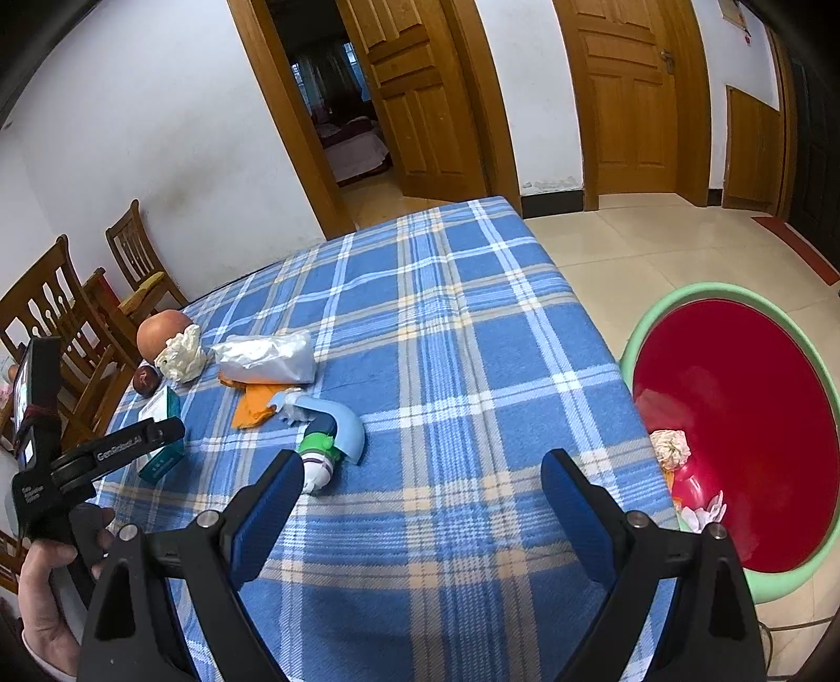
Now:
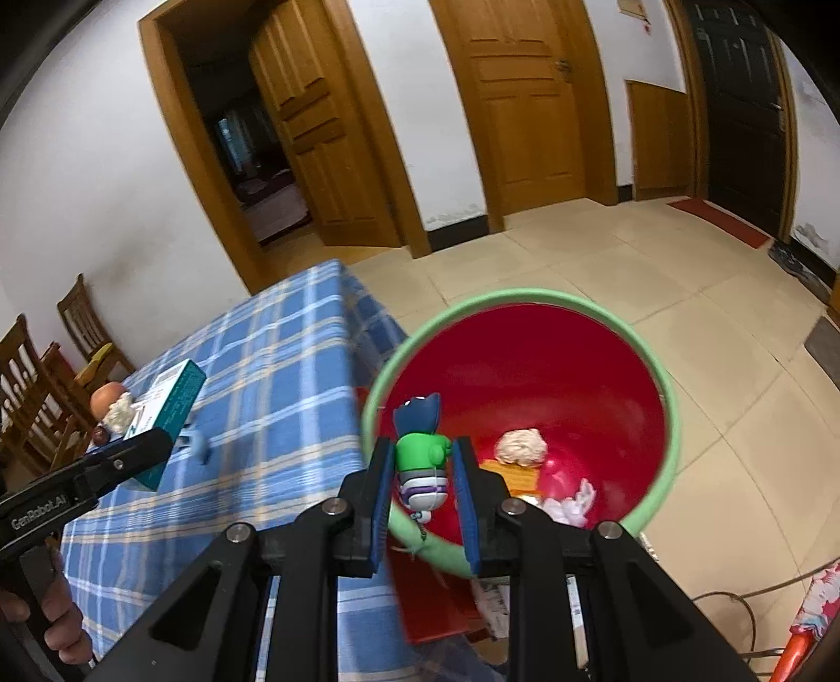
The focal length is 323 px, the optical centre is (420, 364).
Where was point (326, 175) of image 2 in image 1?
[414, 124]
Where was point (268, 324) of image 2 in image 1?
[433, 256]
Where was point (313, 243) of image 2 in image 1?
[386, 193]
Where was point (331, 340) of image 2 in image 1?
[561, 294]
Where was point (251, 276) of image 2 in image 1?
[328, 216]
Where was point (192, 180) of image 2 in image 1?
[272, 110]
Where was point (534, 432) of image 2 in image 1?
[682, 434]
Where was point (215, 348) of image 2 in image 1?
[338, 277]
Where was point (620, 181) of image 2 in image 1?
[711, 184]
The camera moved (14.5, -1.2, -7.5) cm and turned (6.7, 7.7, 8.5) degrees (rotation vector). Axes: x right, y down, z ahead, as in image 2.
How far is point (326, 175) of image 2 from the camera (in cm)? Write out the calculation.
Same point in image 1: (414, 124)
Lens distortion: too large to triangulate
Depth ≈ 171.8 cm
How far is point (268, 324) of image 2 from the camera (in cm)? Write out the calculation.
Same point in image 1: (433, 256)
Lens distortion: too large to triangulate
Depth ≈ 36.2 cm
